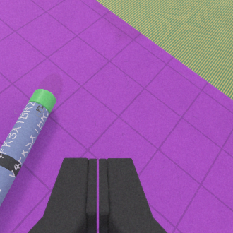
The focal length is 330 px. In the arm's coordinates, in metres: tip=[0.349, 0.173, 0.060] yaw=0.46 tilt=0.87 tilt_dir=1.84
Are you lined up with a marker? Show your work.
Marker: pixel (3, 169)
Going straight down, the gripper lands at: (58, 230)
Offset right in the image ~ -0.033 m
Offset up in the image ~ 0.025 m
Image right, in the arm's axes = (cos(yaw), sin(yaw)) = (cos(0.46), sin(0.46)) = (0.896, 0.444)
Image up, in the arm's axes = (-sin(yaw), cos(yaw)) = (-0.444, 0.896)
Move = offset right * image right + offset up * image up = -0.033 * (0.896, 0.444) + 0.025 * (-0.444, 0.896) = (-0.041, 0.008) m
Target = tip + move = (0.349, 0.173) + (-0.041, 0.008) = (0.308, 0.181) m
Length of the move = sqrt((-0.041)**2 + 0.008**2) = 0.042 m
Lined up (within 0.02 m)? 0.042 >= 0.02, so no
